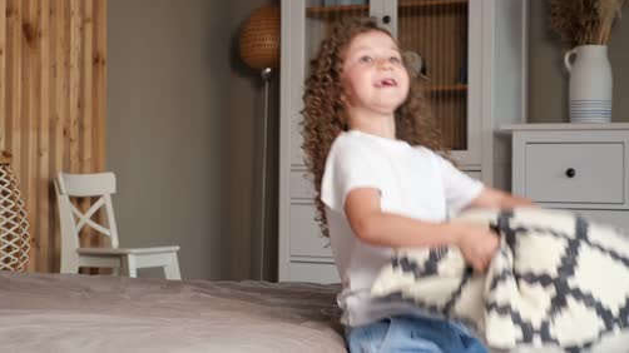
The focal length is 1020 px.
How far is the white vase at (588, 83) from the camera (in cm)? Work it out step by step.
Edges: (586, 44), (593, 123)
True size ≈ 28.0 cm
Size in the image = sqrt((593 - 586)^2 + (123 - 44)^2) = 79 px
Distance = focal length * true size / size in the image = 1020 * 28.0 / 79 = 361.5 cm
